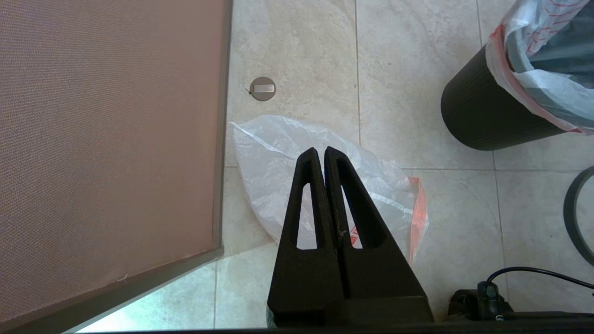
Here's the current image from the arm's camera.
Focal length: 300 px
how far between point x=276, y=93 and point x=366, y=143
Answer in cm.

23.7 centimeters

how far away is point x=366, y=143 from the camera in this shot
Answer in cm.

68.9 centimeters

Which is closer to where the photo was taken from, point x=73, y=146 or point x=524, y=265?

Point x=73, y=146

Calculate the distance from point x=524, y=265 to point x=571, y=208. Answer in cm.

16.6 centimeters

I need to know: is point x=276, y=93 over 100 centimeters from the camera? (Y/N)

N

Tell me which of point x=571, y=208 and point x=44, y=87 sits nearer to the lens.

Point x=44, y=87

